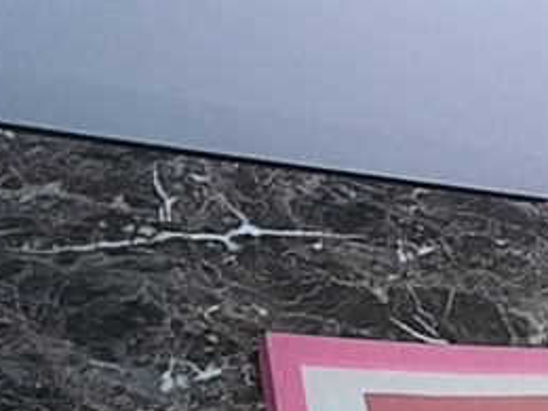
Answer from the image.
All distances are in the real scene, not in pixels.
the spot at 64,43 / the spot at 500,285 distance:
42.9 cm
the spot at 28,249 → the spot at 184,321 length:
12.0 cm
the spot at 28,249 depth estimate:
48.6 cm
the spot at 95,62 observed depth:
57.9 cm
